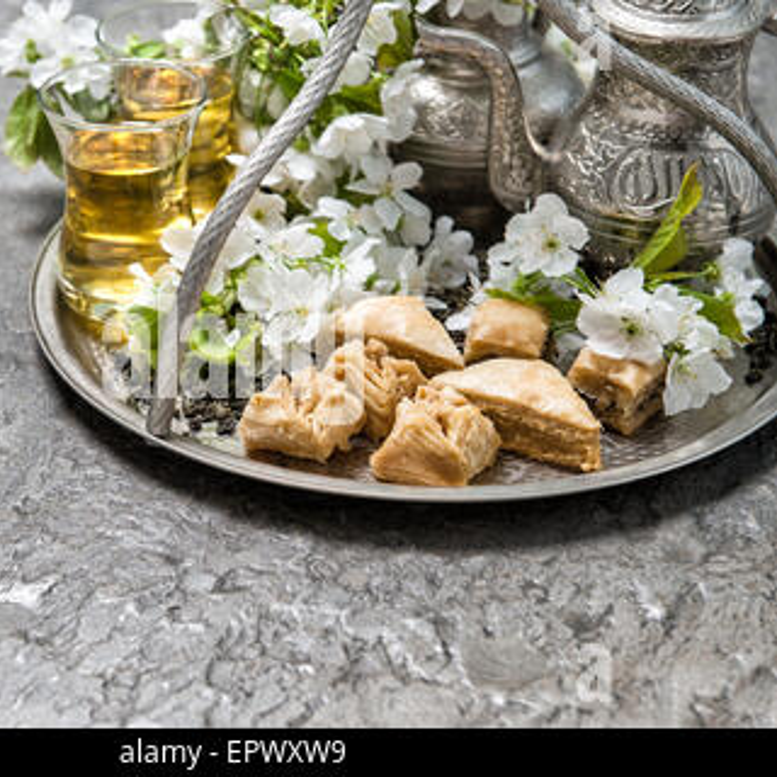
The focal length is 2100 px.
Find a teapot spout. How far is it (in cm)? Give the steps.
Position in the image: (503, 115)
Edges: (457, 30), (532, 197)
Span in pixels = sqrt((532 - 457)^2 + (197 - 30)^2) = 183 px
Actual span ≈ 6.6 cm
Depth = focal length * actual span / span in pixels = 2100 * 6.6 / 183 = 75.7 cm
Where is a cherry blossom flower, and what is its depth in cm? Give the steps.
Position in the image: (227, 258)
Edges: (161, 246), (256, 253)
Span in pixels = sqrt((256 - 161)^2 + (253 - 246)^2) = 95 px
Actual span ≈ 3.3 cm
Depth = focal length * actual span / span in pixels = 2100 * 3.3 / 95 = 72.9 cm
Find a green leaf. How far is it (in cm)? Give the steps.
Position in the image: (671, 229)
Edges: (651, 273), (698, 163)
Span in pixels = sqrt((698 - 651)^2 + (273 - 163)^2) = 120 px
Actual span ≈ 4.1 cm
Depth = focal length * actual span / span in pixels = 2100 * 4.1 / 120 = 71.8 cm
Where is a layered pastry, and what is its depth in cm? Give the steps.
Position in the image: (532, 411)
Edges: (450, 372), (600, 452)
Span in pixels = sqrt((600 - 450)^2 + (452 - 372)^2) = 170 px
Actual span ≈ 5.6 cm
Depth = focal length * actual span / span in pixels = 2100 * 5.6 / 170 = 69.2 cm
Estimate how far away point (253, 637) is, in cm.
64.8
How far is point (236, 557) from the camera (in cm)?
67.6
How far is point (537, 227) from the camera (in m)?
0.73
